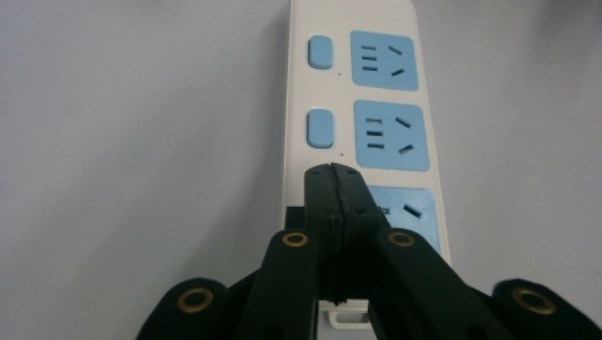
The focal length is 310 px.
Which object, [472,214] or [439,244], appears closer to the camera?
[439,244]

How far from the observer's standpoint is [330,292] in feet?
0.262

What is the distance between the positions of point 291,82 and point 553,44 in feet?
0.664

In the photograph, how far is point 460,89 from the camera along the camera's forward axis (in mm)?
191

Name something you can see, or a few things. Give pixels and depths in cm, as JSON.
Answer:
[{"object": "white power strip", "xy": [298, 92], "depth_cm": 14.3}]

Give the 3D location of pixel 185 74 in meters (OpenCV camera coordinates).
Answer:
(-0.064, -0.053, 0.171)

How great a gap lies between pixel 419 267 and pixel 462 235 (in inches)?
4.48

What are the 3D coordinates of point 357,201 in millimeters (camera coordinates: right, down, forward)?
(15, 9, 82)

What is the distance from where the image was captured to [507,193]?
170 millimetres

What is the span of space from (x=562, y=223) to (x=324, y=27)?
0.168m

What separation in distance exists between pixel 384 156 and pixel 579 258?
126 millimetres

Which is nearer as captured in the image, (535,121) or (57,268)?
(57,268)

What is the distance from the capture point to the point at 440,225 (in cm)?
12.8

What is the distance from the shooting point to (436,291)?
55 mm

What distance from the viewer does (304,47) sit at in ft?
0.500

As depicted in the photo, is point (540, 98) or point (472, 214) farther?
point (540, 98)

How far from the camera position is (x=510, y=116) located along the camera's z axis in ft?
0.619

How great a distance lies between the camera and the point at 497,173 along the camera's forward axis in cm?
17.3
